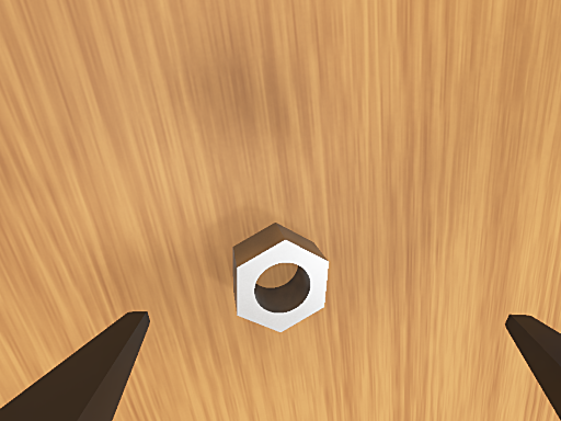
**Question:** How far past the fingertips, in the pointing direction, is the nut, in centimetres? Roughly is fine. Number only.
**Answer:** 5

**Question:** Verify: TCP axis passes within 3.2 centimeters of the surface at (232,128).
**Answer:** no

**Question:** What tool-frame translation puts the tip on the surface at (445,25), in centimetres? Roughly is fine. Number only. Count left and up and forward as positive.
**Answer:** [-5, 7, 9]

**Question:** Which way must you shift to be aligned with the nut: left or right?
**Answer:** left

